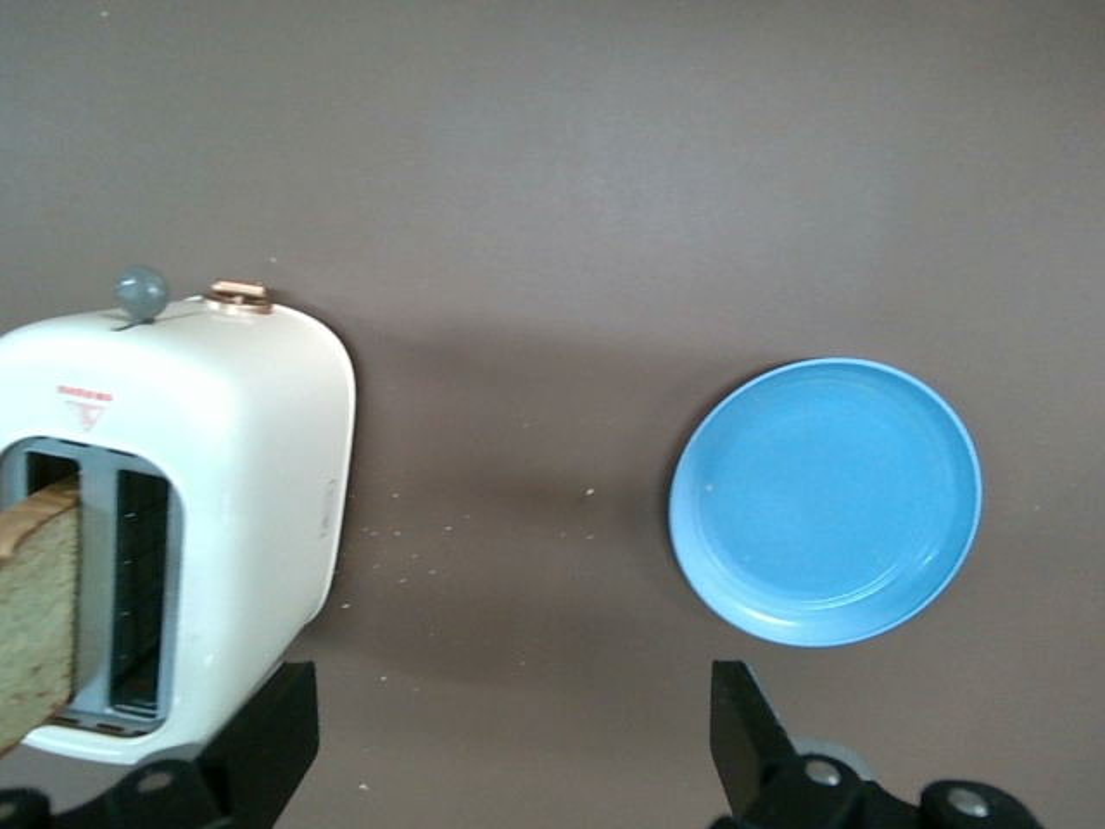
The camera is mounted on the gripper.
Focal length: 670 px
### Range to the toaster in mm? Number only.
289

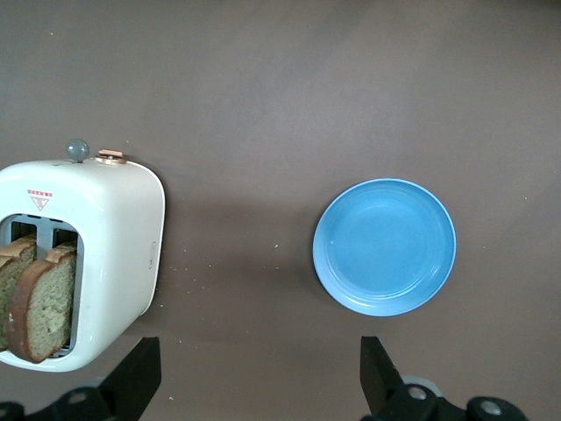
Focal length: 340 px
### Range to the toaster in mm? Number only.
333

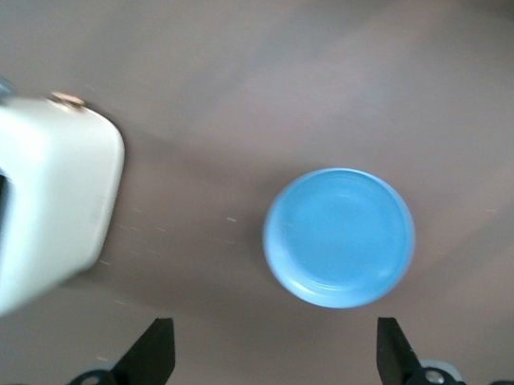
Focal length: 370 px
### Range to the blue plate in mm? Number only.
516

